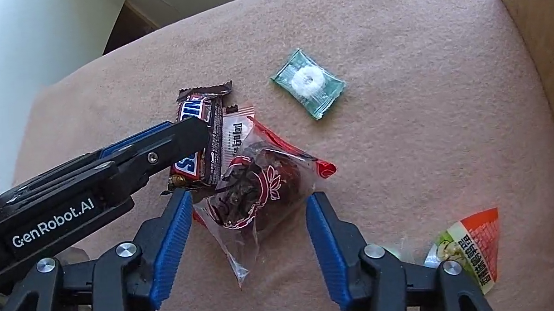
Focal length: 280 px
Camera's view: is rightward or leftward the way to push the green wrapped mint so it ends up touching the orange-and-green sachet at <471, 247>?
Rightward

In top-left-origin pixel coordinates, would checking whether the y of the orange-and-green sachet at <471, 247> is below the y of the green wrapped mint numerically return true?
No

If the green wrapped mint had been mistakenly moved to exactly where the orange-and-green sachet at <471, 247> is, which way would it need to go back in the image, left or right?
Left

